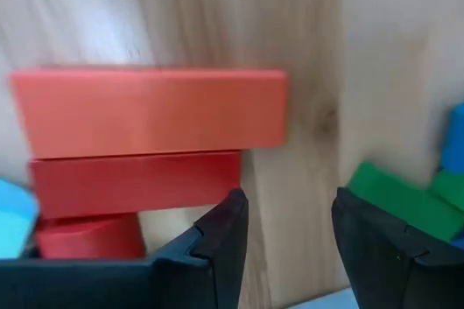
Which way should I push the green bar block at <397, 196> to get it farther from the red bar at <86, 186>: left or right, from the camera's view?
(1) left (2) right
2
Sorting the red bar and the green bar block at <397, 196> by pixel x in descending order, which comes first, the green bar block at <397, 196> or the red bar?
(1) the green bar block (2) the red bar
1
